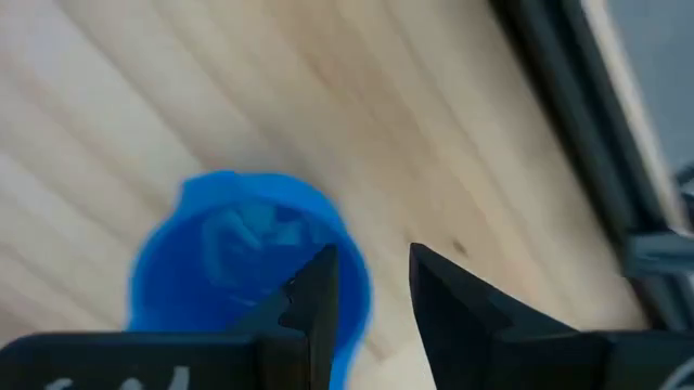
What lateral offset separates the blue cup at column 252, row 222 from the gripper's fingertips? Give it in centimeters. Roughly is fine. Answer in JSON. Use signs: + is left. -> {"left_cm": 5}
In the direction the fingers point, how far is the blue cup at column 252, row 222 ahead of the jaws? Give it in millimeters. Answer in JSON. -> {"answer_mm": 47}
